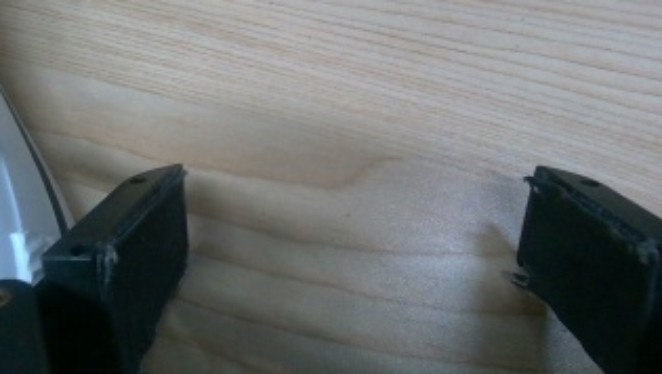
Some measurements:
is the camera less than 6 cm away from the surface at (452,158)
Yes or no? no
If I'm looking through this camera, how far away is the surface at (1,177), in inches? 3.3 in
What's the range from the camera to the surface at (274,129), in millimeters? 120 mm
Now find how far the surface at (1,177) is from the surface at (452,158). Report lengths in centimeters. 10.0 cm
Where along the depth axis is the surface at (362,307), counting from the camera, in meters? 0.100 m
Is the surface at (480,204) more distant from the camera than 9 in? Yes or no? no
